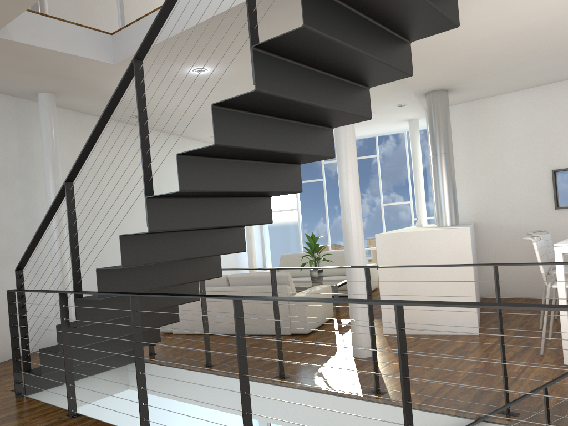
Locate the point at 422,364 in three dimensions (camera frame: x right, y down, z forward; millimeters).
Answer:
(903, 902, 3196)

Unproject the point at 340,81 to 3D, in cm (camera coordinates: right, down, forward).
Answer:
(27, -69, 237)

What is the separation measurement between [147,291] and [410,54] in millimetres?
2103

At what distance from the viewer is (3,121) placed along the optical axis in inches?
177

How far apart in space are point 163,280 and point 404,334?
182 cm

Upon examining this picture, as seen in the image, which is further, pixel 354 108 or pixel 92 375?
pixel 92 375

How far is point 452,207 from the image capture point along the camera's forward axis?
488 centimetres

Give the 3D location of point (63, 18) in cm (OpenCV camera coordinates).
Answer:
(-236, -222, 526)

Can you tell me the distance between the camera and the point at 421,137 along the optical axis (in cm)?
826

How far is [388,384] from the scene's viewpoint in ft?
9.41

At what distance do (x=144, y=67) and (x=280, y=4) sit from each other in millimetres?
1512

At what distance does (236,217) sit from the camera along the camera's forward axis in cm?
280

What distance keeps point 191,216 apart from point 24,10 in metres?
1.72

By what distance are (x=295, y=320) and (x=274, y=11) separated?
8.26ft

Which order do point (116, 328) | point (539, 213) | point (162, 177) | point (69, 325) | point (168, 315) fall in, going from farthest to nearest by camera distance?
point (162, 177)
point (539, 213)
point (168, 315)
point (116, 328)
point (69, 325)

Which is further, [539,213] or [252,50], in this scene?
[539,213]

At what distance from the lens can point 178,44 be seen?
12.1 ft

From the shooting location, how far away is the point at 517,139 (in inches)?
206

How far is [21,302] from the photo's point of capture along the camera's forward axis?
326cm

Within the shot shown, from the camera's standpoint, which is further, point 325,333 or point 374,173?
point 374,173

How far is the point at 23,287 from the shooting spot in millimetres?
3272

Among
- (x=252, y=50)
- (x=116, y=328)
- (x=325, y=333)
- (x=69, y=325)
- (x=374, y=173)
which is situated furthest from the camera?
(x=374, y=173)

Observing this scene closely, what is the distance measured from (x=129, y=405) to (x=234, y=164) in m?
4.24
